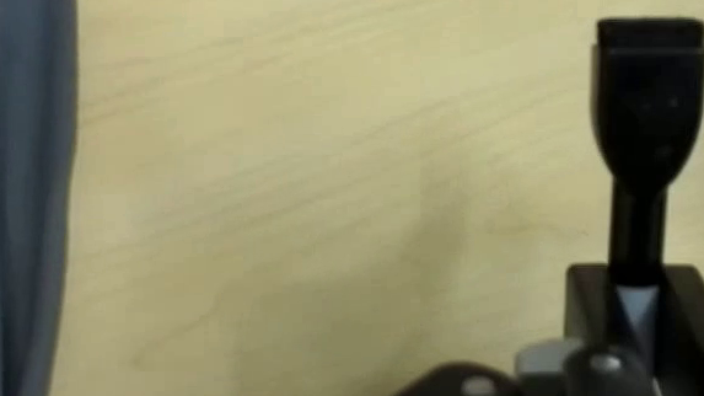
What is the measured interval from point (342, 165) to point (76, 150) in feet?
0.35

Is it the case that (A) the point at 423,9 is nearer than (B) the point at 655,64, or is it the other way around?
(B) the point at 655,64

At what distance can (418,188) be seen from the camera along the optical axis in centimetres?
36.1

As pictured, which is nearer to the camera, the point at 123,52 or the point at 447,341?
the point at 447,341

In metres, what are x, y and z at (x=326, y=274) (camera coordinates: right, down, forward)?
(-0.009, 0.030, 0.354)

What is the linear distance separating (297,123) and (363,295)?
0.08m

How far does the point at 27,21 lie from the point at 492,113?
191 millimetres

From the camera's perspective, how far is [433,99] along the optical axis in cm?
37.4

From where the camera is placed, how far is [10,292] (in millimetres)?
352

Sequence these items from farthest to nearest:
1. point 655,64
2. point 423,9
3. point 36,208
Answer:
point 423,9 > point 36,208 > point 655,64

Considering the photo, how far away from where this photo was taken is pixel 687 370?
138 millimetres

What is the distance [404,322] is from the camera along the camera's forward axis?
343mm

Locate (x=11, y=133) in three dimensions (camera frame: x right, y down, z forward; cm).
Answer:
(-12.9, -2.4, 36.8)

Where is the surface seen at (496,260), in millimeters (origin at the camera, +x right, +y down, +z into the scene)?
(57, 24, 347)

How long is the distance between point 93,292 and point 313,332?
0.286 ft

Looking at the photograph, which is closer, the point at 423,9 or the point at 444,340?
the point at 444,340

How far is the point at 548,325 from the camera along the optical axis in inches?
13.25

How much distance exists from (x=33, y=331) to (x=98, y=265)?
0.111 ft

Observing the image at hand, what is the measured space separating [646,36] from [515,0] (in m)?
0.24

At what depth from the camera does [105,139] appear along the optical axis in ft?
1.26

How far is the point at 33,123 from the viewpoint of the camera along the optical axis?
37.4cm

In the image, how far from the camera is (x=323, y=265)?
355 millimetres

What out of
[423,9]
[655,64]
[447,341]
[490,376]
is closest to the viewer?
[490,376]
